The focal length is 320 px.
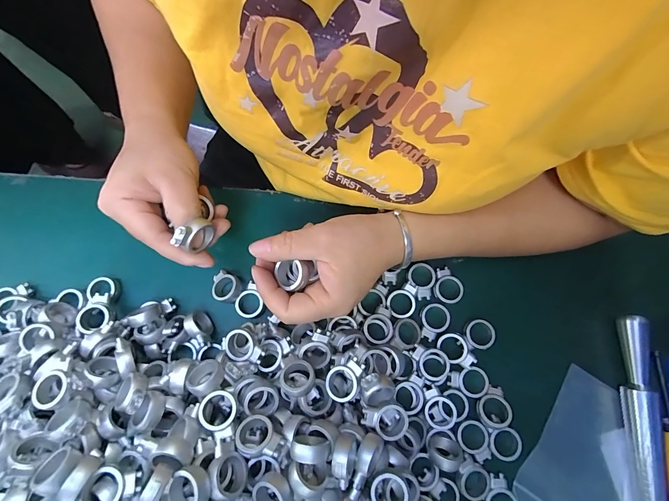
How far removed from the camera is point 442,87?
17.0cm

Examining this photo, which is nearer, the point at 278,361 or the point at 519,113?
the point at 519,113

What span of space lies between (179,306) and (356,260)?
188 mm

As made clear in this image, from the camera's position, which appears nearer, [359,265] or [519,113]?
[519,113]

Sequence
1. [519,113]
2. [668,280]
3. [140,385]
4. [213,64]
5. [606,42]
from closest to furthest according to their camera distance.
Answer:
1. [606,42]
2. [519,113]
3. [213,64]
4. [140,385]
5. [668,280]

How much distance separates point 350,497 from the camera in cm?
21.9

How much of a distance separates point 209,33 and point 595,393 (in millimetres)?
402

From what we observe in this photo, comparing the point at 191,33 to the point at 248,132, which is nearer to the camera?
the point at 191,33

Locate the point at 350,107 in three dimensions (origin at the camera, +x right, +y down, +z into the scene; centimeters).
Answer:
(1.0, -8.8, 19.9)

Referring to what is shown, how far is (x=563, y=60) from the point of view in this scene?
0.135m

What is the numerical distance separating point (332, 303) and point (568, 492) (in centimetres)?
25.0

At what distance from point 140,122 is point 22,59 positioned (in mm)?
1444

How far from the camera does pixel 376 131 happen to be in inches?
8.27

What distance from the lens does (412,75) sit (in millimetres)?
174

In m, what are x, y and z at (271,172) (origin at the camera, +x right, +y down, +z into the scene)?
(-0.063, -0.078, 0.325)

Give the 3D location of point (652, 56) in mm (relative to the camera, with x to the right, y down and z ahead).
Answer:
(124, -76, 127)

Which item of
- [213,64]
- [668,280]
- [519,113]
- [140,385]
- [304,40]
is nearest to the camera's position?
[519,113]

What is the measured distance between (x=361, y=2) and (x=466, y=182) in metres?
0.113

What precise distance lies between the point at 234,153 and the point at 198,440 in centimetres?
41.6

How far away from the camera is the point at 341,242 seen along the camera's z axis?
222mm

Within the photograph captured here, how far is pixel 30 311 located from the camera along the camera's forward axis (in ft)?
0.939

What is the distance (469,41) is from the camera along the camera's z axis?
0.150m

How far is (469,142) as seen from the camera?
0.180 m
